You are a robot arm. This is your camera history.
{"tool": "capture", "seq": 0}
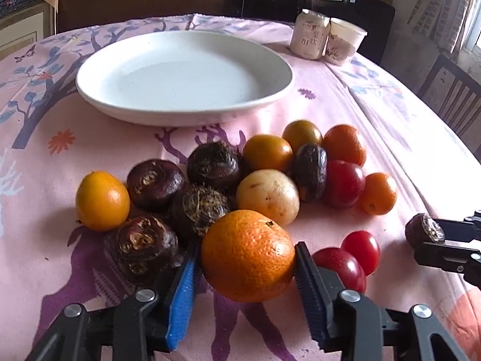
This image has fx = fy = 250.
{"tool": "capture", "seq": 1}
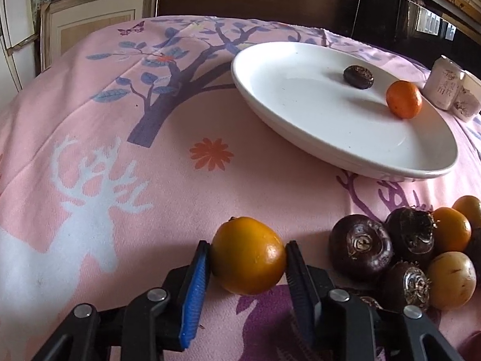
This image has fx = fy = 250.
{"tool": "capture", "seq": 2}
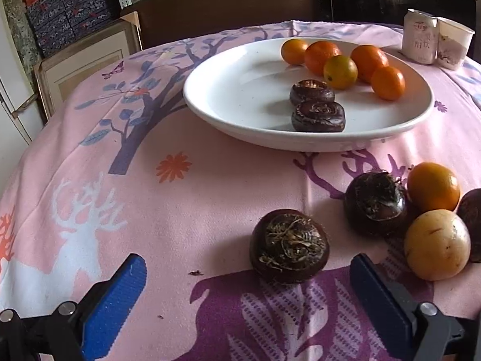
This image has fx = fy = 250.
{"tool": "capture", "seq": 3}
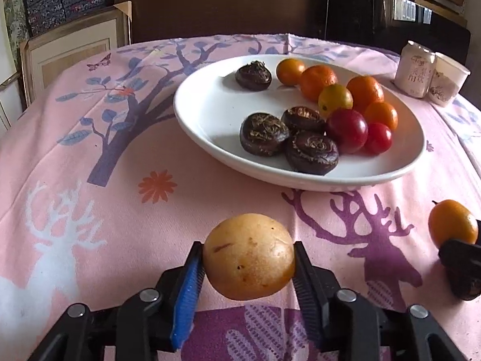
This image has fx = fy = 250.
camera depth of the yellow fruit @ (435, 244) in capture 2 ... 10 centimetres.
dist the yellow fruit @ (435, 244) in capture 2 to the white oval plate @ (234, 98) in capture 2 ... 23 centimetres.
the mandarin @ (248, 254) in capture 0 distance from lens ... 10 centimetres.
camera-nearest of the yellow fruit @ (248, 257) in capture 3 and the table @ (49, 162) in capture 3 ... The yellow fruit.
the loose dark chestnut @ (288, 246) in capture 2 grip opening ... 4 centimetres.
